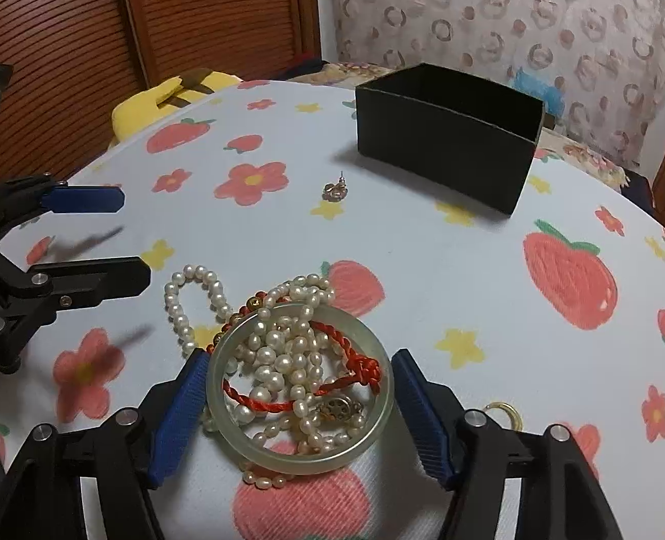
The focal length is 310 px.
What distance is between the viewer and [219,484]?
95mm

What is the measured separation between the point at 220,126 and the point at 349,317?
0.273 m

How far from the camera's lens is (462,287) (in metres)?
0.152

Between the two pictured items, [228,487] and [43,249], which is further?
[43,249]

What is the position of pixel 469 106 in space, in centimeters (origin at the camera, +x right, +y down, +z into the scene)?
(13.5, -15.6, 25.2)

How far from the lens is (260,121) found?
29.5 cm

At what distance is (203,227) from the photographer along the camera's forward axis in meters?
0.188

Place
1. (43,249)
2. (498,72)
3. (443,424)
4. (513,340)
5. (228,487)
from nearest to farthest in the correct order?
1. (443,424)
2. (228,487)
3. (513,340)
4. (43,249)
5. (498,72)

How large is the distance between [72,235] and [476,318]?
0.295 metres

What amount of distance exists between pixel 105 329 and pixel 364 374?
14.0 cm

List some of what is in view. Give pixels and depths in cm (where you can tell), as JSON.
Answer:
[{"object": "table", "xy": [456, 288], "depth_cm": 15.2}, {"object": "red braided cord", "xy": [354, 358]}, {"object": "small gold charm", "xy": [338, 408], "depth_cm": 10.5}]

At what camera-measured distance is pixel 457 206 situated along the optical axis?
19.4 centimetres

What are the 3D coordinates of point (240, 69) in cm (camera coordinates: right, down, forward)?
(-31.1, -72.5, 92.5)

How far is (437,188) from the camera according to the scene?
8.10 inches

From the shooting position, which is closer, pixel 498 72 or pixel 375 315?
pixel 375 315

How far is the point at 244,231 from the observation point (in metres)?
0.183

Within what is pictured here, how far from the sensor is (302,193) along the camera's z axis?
0.206 meters

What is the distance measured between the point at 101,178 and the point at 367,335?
0.311m
